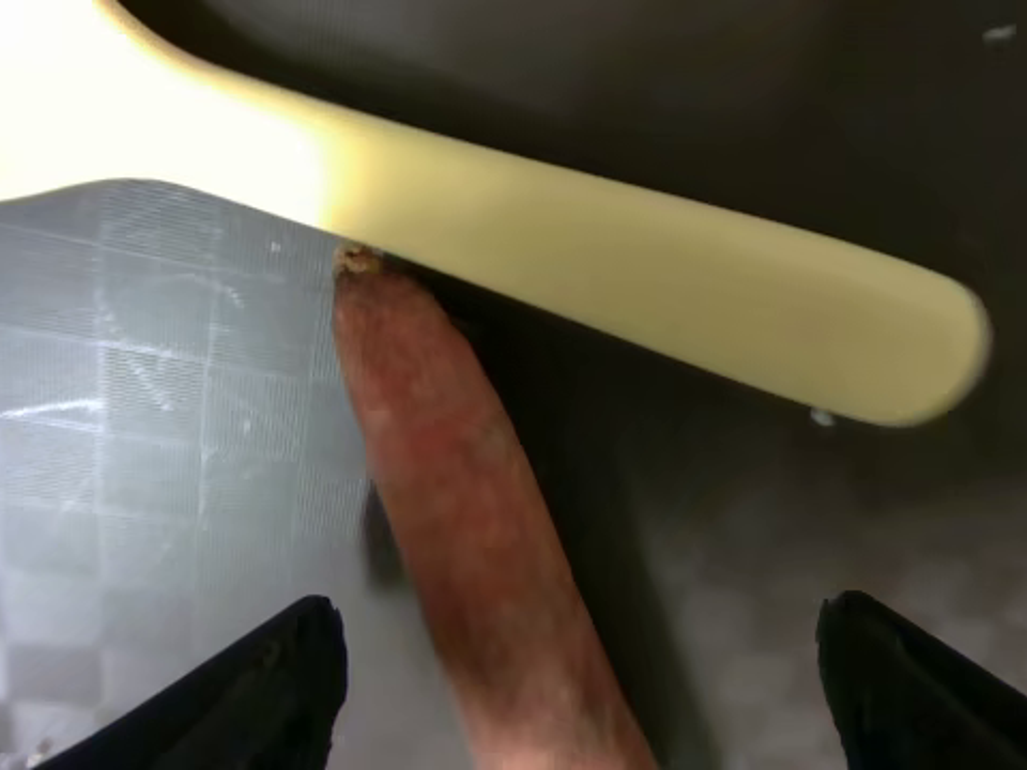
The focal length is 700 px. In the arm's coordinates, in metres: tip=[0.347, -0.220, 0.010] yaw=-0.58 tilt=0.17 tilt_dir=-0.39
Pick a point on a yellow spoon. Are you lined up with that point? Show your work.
Yellow spoon: pixel (46, 97)
Spot straight below the gripper: (569, 631)
Offset right in the picture ≈ -0.053 m
Offset up in the picture ≈ 0.067 m
Picture right, in the arm's axes = (cos(yaw), sin(yaw)) = (cos(-0.58), sin(-0.58)) = (0.836, -0.548)
Picture up, in the arm's axes = (-sin(yaw), cos(yaw)) = (0.548, 0.836)
Move = offset right * picture right + offset up * picture up = -0.053 * (0.836, -0.548) + 0.067 * (0.548, 0.836) = (-0.008, 0.085) m
Goal = tip + move = (0.347, -0.220) + (-0.008, 0.085) = (0.339, -0.135) m
Length of the move = sqrt((-0.008)^2 + 0.085^2) = 0.085 m
Lined up (within 0.02 m)? 0.085 >= 0.02, so no
